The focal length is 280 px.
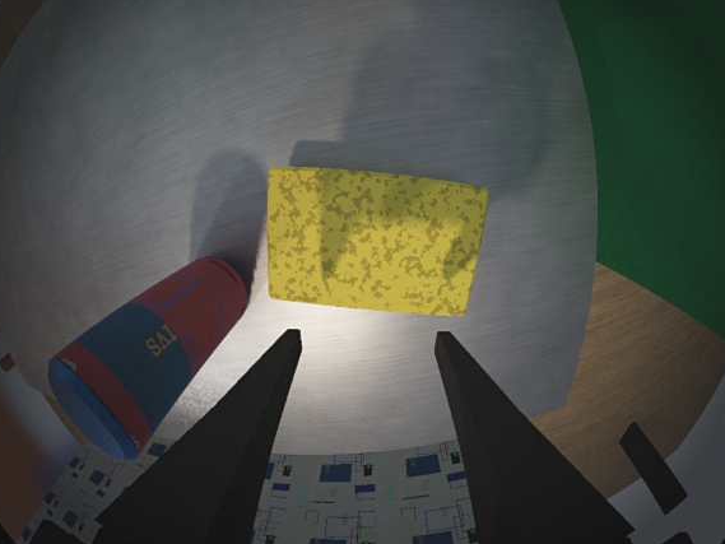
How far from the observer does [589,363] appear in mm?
1004

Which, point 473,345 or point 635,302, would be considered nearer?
point 473,345

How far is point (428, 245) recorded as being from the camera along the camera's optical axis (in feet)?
0.45

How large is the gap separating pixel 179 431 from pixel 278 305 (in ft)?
0.84

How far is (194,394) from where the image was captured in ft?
0.75

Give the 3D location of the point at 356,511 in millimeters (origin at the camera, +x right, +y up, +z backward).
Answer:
(-15, -451, -395)

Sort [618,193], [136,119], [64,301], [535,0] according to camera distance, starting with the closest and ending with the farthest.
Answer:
[535,0], [136,119], [64,301], [618,193]

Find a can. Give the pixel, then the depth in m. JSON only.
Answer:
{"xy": [147, 354], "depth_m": 0.087}

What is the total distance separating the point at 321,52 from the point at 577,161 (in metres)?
0.18

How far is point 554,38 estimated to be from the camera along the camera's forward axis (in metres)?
0.11

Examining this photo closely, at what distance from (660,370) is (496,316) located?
2240 millimetres

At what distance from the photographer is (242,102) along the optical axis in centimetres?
14.1

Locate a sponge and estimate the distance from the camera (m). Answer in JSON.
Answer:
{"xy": [372, 240], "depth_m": 0.137}

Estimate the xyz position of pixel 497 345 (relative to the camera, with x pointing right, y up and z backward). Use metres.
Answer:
(0.103, -0.057, -0.194)

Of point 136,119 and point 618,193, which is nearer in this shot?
point 136,119

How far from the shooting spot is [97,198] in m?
0.16

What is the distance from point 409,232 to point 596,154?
0.62 m

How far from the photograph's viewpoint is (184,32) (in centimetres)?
11.9

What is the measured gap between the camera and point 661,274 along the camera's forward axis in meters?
0.30
